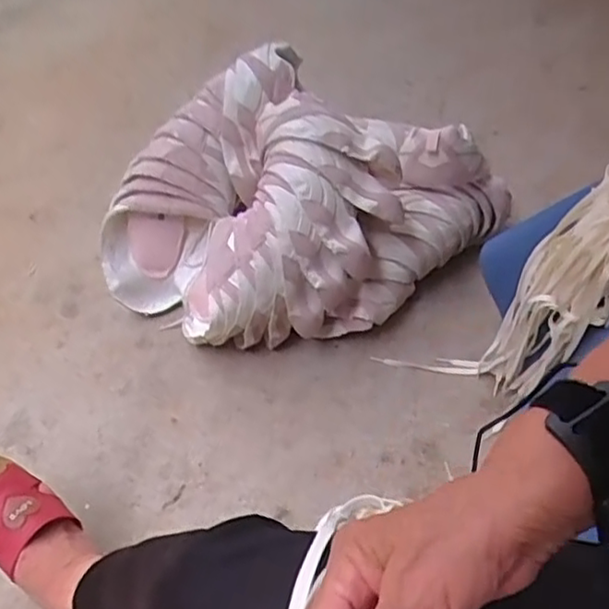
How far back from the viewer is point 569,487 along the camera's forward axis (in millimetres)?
268

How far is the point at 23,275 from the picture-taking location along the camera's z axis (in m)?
1.060

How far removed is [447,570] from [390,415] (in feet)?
2.009

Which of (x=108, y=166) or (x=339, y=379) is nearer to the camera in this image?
(x=339, y=379)

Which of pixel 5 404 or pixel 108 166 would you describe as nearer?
pixel 5 404

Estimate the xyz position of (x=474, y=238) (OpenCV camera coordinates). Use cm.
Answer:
(27.5, -10.7, 105.1)

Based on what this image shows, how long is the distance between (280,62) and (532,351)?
1.734 ft

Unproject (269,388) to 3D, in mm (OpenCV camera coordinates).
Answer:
(-48, 117, 900)

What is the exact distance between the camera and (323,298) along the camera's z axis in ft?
2.800

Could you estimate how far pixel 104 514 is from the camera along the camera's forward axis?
0.795 metres

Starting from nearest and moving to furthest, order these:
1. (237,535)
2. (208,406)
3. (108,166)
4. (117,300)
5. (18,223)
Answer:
(237,535) < (208,406) < (117,300) < (18,223) < (108,166)

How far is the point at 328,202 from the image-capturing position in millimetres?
826

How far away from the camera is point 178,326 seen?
0.971m

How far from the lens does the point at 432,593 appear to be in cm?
25.5

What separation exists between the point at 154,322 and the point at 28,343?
0.189 meters

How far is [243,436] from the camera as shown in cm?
85.2

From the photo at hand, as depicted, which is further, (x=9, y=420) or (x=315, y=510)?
(x=9, y=420)

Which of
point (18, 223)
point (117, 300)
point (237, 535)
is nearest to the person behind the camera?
point (237, 535)

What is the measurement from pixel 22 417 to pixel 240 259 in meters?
0.376

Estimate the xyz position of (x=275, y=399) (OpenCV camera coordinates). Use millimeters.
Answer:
(-40, 129, 889)

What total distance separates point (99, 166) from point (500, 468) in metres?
1.199

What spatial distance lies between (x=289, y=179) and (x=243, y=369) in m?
0.276

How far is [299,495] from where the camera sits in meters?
0.793
